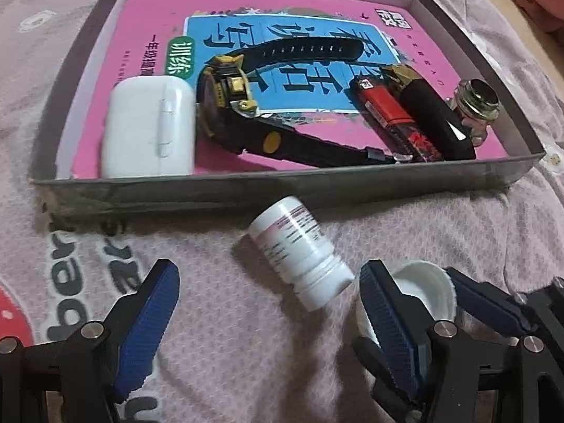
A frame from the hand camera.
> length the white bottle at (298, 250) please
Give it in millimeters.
47
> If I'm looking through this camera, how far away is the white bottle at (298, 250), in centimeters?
12.8
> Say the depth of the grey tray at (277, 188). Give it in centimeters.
13.5
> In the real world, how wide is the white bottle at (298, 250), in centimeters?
2.6
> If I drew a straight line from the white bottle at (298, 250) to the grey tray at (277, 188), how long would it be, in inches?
1.1
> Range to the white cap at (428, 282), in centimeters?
14.0
